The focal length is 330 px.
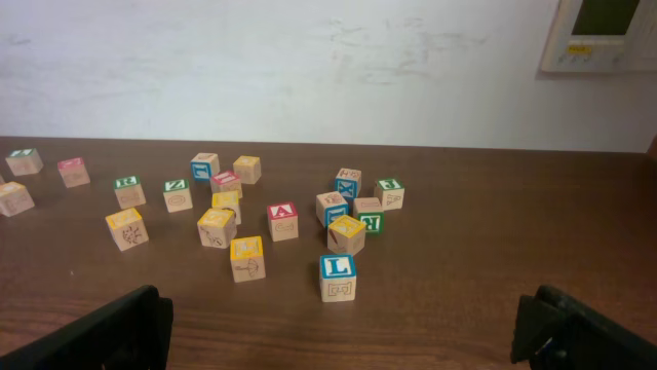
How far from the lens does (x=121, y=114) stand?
61.7 cm

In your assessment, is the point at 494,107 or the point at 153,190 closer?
the point at 153,190

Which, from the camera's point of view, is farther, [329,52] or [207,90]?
[207,90]

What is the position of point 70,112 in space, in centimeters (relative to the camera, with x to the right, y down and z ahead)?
(-47.9, -13.4, 61.8)

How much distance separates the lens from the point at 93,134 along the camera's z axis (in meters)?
0.639

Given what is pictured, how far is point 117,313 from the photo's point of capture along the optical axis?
0.238 feet

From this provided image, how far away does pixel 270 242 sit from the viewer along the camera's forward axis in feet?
1.243

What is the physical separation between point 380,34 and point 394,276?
38.7cm

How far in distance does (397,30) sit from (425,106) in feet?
0.454

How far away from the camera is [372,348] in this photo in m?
0.266

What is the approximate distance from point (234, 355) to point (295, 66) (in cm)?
45.0

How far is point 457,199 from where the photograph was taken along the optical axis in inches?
18.23

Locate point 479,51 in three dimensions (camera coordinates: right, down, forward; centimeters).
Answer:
(25.2, -21.6, 54.0)

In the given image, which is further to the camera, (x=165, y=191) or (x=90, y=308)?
(x=165, y=191)

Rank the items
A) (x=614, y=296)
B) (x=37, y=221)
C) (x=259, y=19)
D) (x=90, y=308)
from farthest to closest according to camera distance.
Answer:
1. (x=259, y=19)
2. (x=37, y=221)
3. (x=614, y=296)
4. (x=90, y=308)

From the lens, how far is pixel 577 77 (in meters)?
0.555

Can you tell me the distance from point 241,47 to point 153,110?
0.209 m

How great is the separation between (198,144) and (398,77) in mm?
381

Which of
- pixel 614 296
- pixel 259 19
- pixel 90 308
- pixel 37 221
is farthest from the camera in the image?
pixel 259 19

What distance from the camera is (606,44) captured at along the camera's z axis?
51.4cm

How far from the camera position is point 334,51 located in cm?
54.7

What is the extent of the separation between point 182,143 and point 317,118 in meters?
0.259

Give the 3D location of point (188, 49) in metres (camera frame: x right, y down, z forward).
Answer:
(-0.229, -0.224, 0.553)
